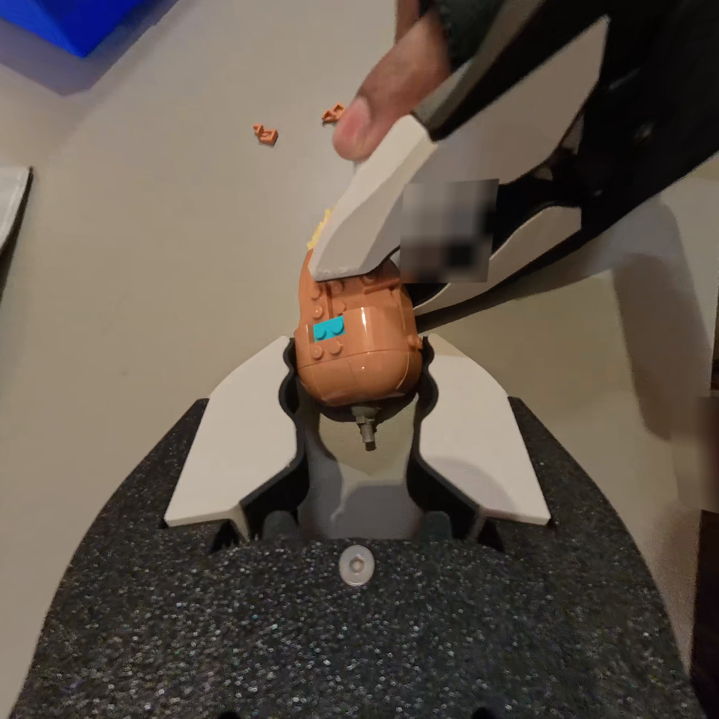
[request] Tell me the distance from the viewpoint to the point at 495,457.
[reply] 7.3 centimetres
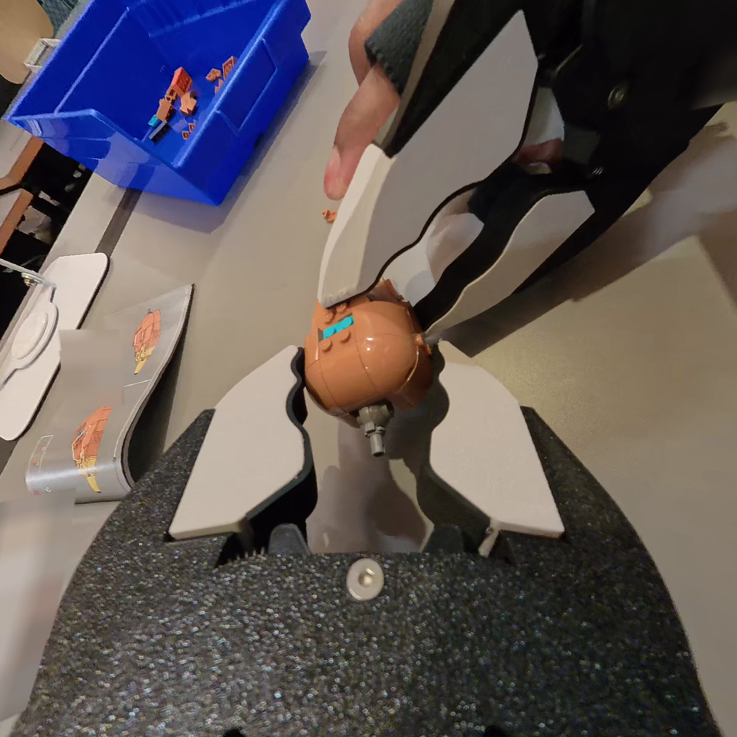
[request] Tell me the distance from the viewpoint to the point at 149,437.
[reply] 24.1 centimetres
